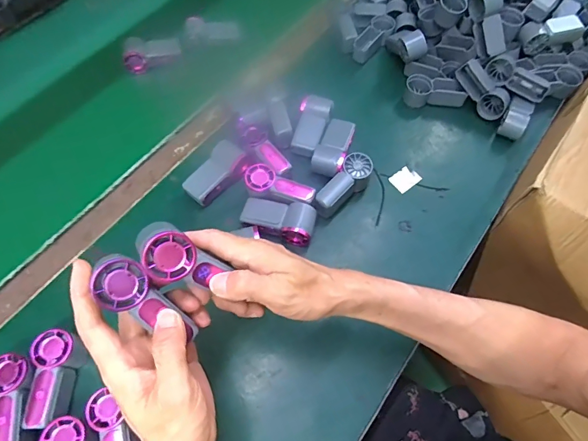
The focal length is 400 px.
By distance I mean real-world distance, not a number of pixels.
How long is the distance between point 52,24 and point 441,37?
716mm

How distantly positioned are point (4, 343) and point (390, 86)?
0.63 meters

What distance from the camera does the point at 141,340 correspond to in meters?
0.33

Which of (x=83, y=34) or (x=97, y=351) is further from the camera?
(x=83, y=34)

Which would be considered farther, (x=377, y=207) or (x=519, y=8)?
(x=519, y=8)

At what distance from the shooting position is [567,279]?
1.602 ft

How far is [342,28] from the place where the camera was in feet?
2.11

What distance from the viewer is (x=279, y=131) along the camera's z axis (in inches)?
22.06

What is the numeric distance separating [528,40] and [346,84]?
0.966 ft

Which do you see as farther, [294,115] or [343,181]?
[294,115]

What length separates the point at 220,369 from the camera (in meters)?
0.47

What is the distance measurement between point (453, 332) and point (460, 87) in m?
0.39

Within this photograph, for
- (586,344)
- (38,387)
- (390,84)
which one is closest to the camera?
(586,344)

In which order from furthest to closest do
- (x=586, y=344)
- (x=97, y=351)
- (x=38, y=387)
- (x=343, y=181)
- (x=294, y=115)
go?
(x=294, y=115) → (x=343, y=181) → (x=38, y=387) → (x=586, y=344) → (x=97, y=351)

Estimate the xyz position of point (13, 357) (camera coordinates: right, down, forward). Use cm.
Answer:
(-28.6, 14.0, 42.1)

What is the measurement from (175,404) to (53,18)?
0.81 metres

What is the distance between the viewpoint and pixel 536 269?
0.51 meters

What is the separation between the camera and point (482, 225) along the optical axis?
530mm

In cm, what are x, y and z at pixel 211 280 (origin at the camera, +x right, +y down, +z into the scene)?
(-6.7, 4.9, 32.9)

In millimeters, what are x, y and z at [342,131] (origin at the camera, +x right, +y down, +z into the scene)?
(69, -128, 569)

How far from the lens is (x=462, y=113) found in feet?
1.99

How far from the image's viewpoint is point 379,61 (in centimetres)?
65.4

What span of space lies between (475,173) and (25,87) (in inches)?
32.39
